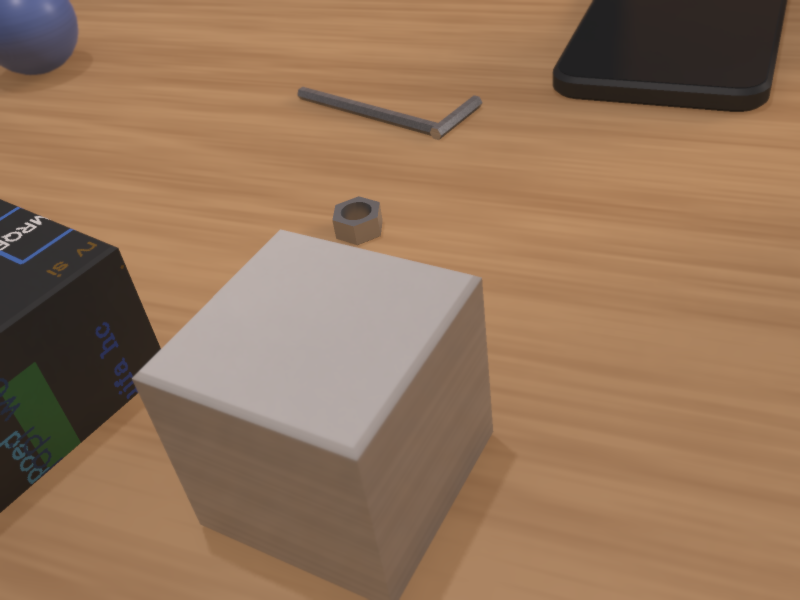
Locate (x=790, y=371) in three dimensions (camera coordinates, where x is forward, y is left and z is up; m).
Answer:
(0.182, -0.085, -0.016)

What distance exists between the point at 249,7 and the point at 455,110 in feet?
0.50

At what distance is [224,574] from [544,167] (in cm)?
15.3

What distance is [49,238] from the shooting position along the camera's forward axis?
0.19 meters

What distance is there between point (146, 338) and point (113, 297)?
0.051 feet

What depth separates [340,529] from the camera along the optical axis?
14.0 centimetres

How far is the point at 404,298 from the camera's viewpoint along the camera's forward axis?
14.7 cm

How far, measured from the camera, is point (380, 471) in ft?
0.43

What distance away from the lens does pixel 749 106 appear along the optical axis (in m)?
0.26

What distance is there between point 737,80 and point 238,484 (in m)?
0.20

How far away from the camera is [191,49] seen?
35.6cm

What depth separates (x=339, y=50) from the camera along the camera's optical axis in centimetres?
33.7

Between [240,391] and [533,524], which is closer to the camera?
[240,391]

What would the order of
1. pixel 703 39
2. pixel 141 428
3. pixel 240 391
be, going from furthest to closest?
pixel 703 39 > pixel 141 428 > pixel 240 391

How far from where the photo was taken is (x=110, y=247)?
0.18 metres

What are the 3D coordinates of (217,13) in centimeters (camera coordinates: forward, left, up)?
(38.4, 8.3, 13.1)

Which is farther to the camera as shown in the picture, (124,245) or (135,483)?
(124,245)
